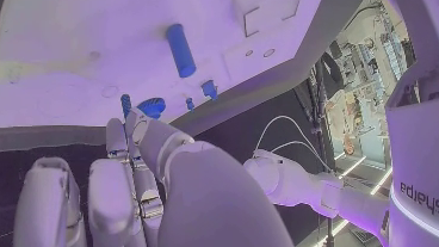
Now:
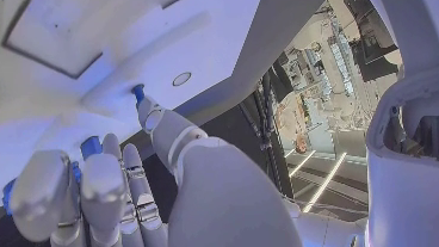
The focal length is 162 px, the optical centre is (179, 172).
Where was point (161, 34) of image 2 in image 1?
[269, 27]
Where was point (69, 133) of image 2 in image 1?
[204, 71]
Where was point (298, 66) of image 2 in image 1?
[352, 62]
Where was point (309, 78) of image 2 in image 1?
[363, 76]
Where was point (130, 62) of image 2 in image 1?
[252, 37]
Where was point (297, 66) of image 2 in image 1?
[351, 62]
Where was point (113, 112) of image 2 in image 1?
[229, 66]
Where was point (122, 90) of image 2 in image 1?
[241, 52]
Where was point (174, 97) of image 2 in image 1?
[258, 66]
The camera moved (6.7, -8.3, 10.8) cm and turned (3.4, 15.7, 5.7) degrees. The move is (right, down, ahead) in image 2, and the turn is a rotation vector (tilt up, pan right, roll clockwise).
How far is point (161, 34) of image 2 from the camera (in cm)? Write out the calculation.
Same point in image 1: (269, 27)
Lens distortion: too large to triangulate
Depth ~ 8.9 cm
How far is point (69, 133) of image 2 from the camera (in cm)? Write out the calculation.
Same point in image 1: (204, 71)
Lens distortion: too large to triangulate
Depth ~ 13.4 cm
